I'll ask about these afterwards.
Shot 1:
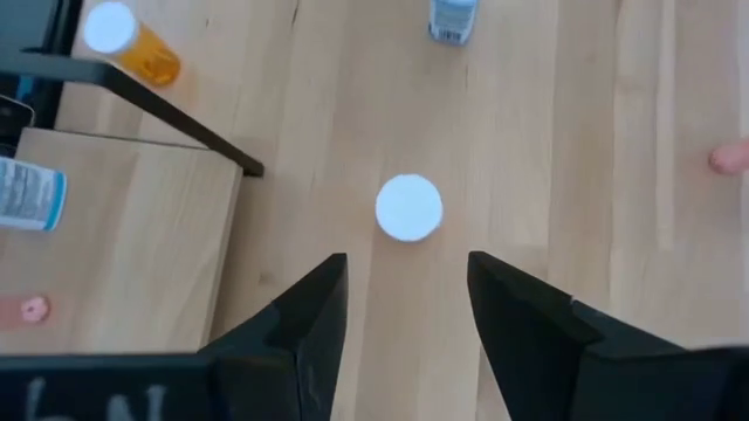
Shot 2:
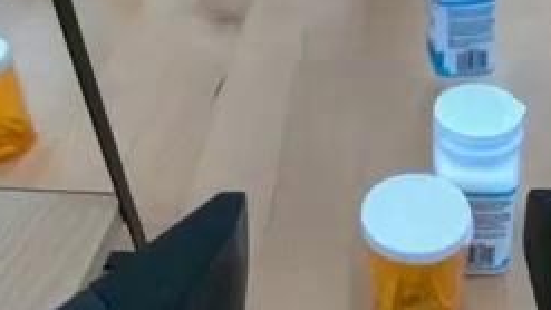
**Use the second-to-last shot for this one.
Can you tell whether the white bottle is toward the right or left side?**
Left.

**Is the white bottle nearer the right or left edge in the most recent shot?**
Right.

